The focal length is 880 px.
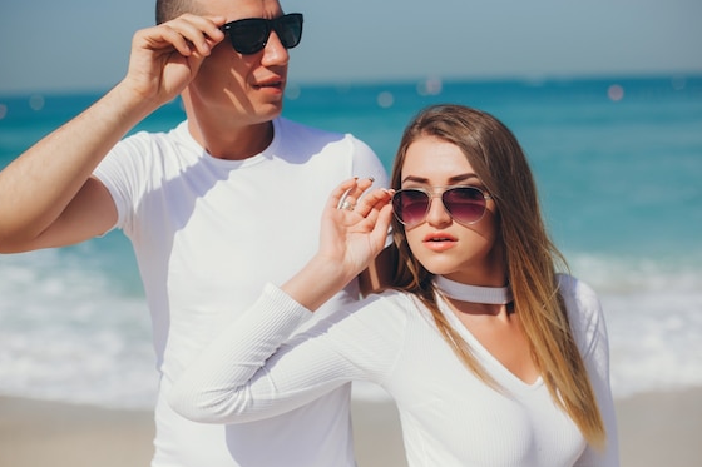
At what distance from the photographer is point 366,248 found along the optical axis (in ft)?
7.69

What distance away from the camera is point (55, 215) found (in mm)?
2175

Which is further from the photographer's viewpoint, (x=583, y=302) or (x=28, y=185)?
(x=583, y=302)

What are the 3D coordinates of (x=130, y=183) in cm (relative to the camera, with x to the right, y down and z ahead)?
(-61, -14, 247)

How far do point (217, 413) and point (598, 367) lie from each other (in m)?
1.07

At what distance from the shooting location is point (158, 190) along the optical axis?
250 centimetres

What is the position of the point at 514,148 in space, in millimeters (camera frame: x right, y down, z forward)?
(448, -233, 2414)

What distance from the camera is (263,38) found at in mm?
2438

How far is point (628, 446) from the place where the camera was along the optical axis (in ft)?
19.4

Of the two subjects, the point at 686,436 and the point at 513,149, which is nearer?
the point at 513,149

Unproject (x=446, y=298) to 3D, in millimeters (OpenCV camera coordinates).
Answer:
(268, 182, 2468)

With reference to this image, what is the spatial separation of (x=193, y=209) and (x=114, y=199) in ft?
0.73

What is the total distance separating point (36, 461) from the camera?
585cm

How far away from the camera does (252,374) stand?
2229mm

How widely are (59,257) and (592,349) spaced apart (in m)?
9.93

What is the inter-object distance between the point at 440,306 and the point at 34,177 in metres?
1.10

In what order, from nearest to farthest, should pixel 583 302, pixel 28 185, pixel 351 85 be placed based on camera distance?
pixel 28 185, pixel 583 302, pixel 351 85

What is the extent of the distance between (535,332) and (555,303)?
12cm

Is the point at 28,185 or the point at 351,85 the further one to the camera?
the point at 351,85

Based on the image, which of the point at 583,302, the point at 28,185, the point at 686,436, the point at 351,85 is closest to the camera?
the point at 28,185

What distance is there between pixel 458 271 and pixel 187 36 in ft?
3.16

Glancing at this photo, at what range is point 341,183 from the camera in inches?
99.3

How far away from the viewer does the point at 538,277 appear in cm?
243
